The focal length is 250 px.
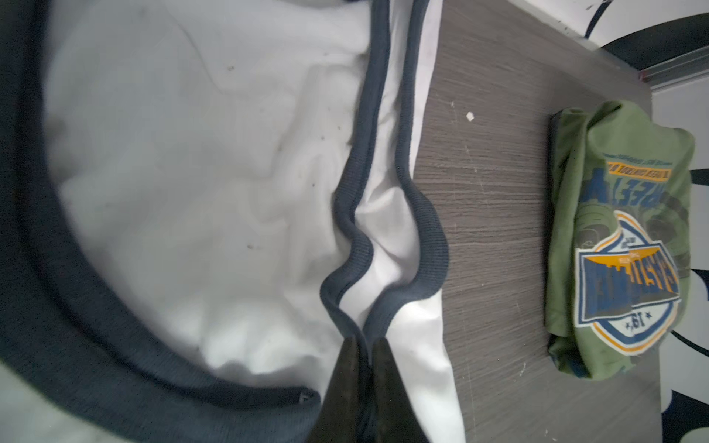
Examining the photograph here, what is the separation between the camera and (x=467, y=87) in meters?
0.202

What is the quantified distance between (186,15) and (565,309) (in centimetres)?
33.4

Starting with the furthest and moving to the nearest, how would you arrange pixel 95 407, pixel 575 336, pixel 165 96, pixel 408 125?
pixel 575 336 → pixel 408 125 → pixel 165 96 → pixel 95 407

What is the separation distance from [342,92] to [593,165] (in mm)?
220

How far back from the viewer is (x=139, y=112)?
0.107 m

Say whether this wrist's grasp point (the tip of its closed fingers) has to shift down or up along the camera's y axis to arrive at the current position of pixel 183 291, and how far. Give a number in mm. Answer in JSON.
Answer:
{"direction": "up", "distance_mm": 19}

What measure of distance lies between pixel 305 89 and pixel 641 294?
35.3 centimetres

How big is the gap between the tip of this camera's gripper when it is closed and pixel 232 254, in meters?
0.073

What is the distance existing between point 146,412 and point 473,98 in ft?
0.863

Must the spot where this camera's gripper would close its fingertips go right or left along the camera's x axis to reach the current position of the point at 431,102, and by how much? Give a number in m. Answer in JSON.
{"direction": "right", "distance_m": 0.053}

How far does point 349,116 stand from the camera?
0.150 metres

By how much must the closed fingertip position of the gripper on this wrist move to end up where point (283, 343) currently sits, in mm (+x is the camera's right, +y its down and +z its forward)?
(-38, 10, 31)

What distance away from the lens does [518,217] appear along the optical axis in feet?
0.746

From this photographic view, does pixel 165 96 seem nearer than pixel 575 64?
Yes

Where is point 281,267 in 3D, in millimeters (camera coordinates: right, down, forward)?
(-41, 26, 128)

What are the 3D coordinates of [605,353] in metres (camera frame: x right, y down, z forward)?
(0.214, 0.114, 0.216)

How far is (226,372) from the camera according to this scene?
11.5 centimetres

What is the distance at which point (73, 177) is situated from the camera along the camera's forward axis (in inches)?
3.79

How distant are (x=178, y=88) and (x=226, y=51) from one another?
29mm

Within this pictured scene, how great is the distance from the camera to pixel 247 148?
125mm

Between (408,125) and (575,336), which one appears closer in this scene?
(408,125)

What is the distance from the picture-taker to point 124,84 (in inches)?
4.14

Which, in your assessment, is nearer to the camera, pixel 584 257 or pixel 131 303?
pixel 131 303

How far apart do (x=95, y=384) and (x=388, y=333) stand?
0.129 metres

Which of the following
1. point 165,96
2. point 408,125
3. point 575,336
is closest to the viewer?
point 165,96

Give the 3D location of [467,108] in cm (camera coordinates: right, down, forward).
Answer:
(8.7, -8.0, 20.2)

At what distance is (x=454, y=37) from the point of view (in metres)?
0.198
